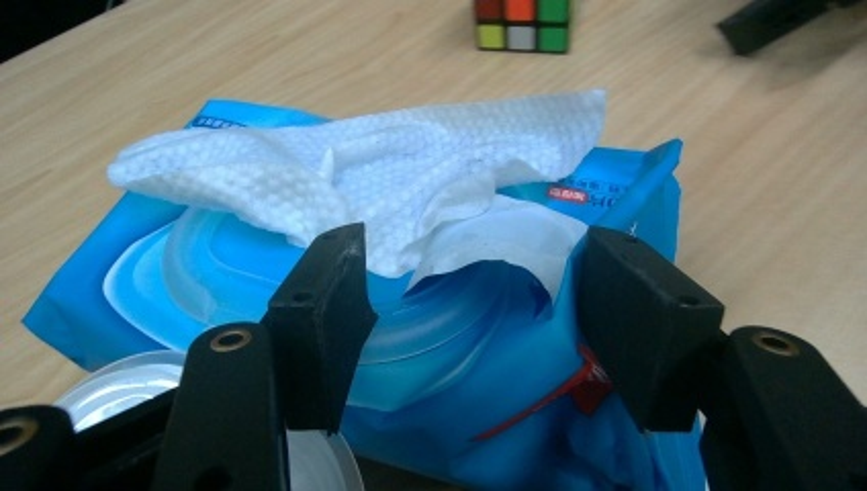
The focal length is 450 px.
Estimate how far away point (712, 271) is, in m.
0.174
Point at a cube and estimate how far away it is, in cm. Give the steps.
Location: (518, 25)
Edge pixels: (477, 26), (569, 26)
Span in the image = 569 - 477 = 92 px
Physical span ≈ 5.3 cm
Depth = focal length × physical span / span in the image = 450 × 5.3 / 92 = 25.9 cm
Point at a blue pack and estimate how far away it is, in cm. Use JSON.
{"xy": [440, 412], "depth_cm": 10.5}
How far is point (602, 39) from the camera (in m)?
0.264
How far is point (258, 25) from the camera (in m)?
0.346
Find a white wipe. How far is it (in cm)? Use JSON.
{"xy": [285, 187], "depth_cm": 16.8}
